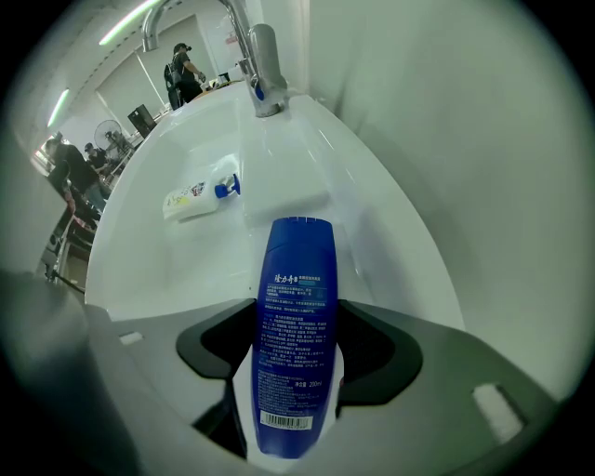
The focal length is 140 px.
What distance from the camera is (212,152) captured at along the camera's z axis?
1.338 ft

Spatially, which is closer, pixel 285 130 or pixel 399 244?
pixel 399 244

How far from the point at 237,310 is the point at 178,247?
0.328 m

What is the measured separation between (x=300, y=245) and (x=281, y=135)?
17.8 cm

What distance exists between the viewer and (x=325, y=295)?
0.082 m

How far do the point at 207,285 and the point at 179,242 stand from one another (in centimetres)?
14.4

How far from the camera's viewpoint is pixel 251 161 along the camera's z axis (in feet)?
0.548

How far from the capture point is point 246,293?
0.734 ft

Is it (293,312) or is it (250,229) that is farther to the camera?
(250,229)

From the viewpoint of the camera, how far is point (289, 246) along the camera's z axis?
0.304ft

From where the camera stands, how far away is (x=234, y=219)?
0.932 ft

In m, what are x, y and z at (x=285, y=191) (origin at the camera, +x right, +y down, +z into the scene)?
(-0.013, -0.041, 0.139)

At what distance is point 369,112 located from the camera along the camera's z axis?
7.98 inches

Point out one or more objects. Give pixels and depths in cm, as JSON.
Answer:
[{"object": "blue bottle", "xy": [295, 335], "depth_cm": 7.2}]

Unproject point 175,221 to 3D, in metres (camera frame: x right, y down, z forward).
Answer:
(-0.332, -0.029, 0.306)

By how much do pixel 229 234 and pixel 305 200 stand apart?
0.208 meters

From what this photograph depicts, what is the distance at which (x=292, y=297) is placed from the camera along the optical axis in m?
0.080

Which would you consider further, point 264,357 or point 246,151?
point 246,151
